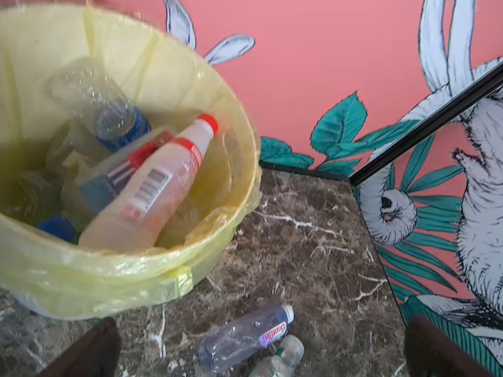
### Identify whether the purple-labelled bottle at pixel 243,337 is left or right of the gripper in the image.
left

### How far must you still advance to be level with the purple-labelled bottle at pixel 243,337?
24.0cm

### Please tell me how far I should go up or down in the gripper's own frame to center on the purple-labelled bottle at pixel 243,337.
down: 35.0cm

